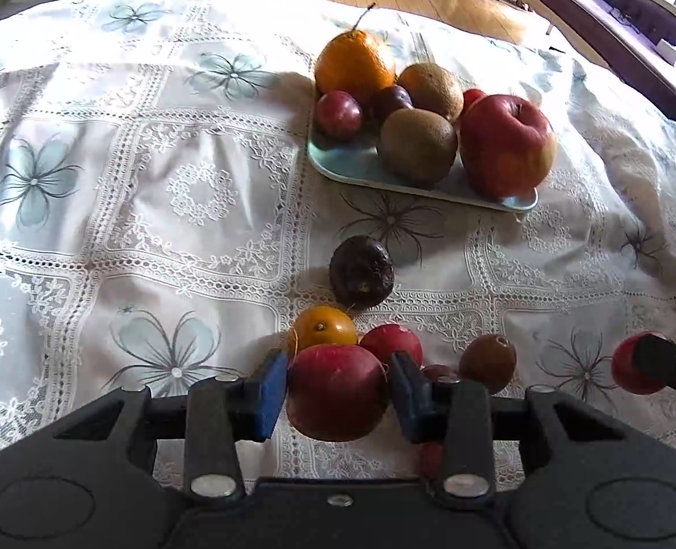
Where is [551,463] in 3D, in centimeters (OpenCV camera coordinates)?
(3.6, 3.3, 6.2)

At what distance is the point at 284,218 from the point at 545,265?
0.670 ft

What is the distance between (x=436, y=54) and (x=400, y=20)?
13.0 cm

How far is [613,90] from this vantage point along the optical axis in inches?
22.58

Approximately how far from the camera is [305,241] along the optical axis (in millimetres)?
295

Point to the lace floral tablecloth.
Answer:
(78, 206)

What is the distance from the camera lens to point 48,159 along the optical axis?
262 mm

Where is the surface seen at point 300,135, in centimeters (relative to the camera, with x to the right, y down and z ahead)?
(-2.9, -10.7, 31.9)

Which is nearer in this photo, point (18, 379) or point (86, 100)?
point (18, 379)

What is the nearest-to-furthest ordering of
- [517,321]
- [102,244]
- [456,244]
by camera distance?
[102,244]
[517,321]
[456,244]

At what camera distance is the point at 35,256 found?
23.3 centimetres

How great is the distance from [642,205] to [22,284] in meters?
0.566

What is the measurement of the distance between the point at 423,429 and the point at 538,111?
0.946 ft

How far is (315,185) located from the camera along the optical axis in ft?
0.995

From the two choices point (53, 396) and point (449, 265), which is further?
point (449, 265)

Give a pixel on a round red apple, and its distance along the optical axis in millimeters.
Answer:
[337, 392], 128 millimeters

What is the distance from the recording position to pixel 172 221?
10.47 inches

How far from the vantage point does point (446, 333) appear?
27.5cm

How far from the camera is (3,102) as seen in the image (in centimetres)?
28.0
